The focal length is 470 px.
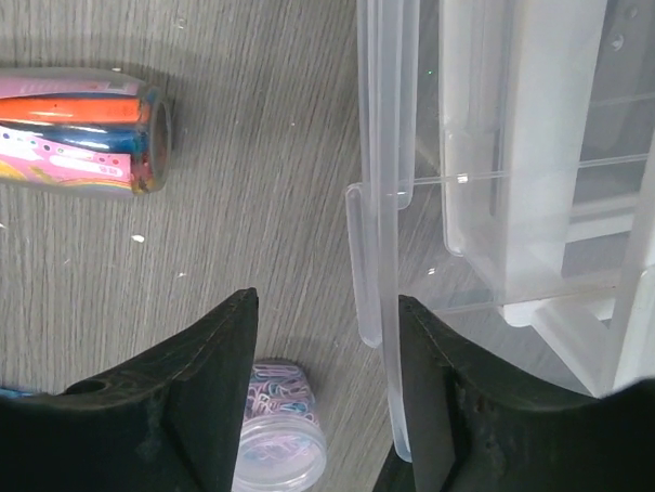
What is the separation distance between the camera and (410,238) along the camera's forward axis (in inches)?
10.33

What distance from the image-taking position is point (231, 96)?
21.1 centimetres

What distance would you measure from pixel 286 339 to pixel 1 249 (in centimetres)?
15.5

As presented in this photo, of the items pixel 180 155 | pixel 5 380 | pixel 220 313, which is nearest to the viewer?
pixel 220 313

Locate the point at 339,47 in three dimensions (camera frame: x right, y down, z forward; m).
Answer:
(0.005, -0.088, 0.208)

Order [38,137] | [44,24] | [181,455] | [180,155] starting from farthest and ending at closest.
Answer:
[180,155]
[44,24]
[38,137]
[181,455]

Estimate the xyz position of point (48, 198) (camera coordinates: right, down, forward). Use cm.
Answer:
(-13.1, -2.2, 21.9)

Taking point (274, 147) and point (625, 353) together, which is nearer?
point (625, 353)

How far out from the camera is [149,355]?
92 millimetres

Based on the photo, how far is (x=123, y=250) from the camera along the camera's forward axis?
238 millimetres

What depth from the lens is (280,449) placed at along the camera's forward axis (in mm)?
258

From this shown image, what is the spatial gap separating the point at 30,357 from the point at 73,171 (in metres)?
0.142

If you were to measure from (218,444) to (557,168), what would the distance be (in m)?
0.161

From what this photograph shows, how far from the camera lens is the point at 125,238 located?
0.772 ft

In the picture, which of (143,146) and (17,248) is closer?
(143,146)

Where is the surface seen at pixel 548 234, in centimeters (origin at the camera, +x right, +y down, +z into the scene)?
(9.4, -0.5, 19.7)

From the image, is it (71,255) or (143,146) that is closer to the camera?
(143,146)

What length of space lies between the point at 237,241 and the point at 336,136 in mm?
75

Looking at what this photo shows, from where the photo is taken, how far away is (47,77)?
167 millimetres

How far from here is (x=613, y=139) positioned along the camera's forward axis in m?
0.243

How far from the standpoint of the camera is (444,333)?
10.7cm

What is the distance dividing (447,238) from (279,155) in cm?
10.5

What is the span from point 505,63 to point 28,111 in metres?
0.198
